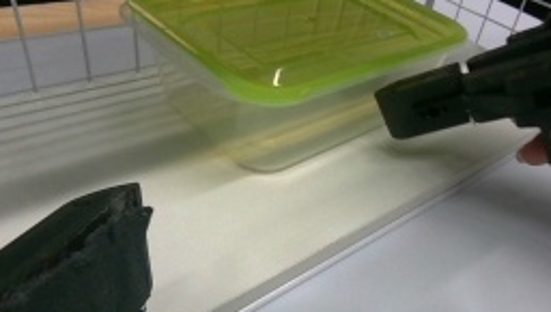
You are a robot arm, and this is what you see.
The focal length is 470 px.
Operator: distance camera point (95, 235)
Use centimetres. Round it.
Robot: About 7cm.
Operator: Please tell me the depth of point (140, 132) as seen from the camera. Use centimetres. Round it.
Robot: About 23cm.
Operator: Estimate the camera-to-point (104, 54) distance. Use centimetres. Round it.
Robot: About 29cm.
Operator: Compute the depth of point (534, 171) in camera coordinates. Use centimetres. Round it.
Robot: About 26cm.
